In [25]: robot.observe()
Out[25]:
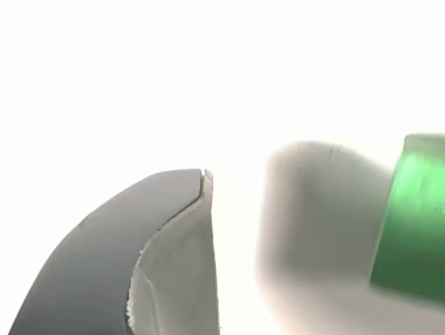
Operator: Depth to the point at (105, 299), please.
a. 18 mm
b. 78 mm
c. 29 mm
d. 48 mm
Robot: b
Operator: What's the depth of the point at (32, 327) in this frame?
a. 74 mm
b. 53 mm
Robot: a
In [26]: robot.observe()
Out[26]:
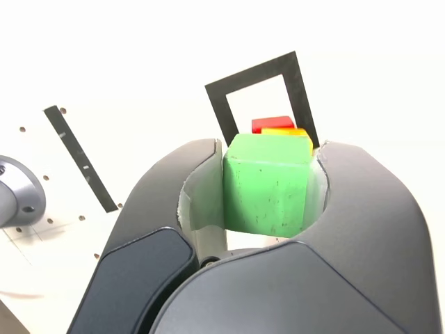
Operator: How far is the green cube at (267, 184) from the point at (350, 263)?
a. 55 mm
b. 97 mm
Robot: a
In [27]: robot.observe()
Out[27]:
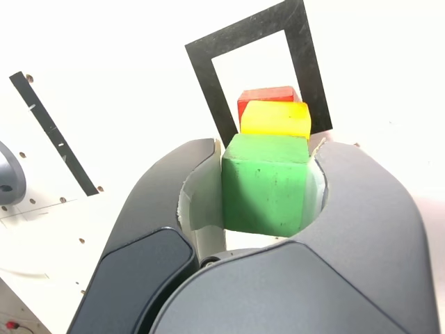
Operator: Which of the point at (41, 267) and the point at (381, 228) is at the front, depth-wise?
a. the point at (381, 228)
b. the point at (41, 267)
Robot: a
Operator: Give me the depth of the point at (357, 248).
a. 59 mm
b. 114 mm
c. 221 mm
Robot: a
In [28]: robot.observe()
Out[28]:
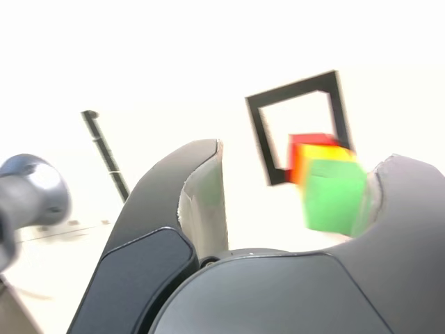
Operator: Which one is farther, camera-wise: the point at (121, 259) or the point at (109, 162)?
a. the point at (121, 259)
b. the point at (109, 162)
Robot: b
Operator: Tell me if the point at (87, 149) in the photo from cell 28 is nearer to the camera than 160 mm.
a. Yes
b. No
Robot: b
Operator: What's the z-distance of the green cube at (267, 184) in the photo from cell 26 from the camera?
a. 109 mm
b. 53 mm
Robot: a
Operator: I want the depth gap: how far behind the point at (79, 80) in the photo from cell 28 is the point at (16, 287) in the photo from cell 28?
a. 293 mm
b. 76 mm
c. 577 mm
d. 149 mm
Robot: d
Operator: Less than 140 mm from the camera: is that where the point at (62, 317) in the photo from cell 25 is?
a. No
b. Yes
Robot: b
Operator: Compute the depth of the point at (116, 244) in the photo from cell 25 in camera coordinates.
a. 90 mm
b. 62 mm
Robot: a
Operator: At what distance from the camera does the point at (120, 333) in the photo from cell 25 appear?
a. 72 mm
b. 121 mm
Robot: a
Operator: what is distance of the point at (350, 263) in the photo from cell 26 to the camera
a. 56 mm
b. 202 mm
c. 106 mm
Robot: a
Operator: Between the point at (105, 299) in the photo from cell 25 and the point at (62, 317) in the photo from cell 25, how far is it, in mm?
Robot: 7 mm.
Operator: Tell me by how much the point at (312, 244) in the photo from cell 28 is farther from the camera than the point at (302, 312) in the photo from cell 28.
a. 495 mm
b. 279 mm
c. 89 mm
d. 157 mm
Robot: b
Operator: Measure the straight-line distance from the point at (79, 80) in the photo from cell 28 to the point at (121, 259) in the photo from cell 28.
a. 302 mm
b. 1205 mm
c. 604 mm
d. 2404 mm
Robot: a
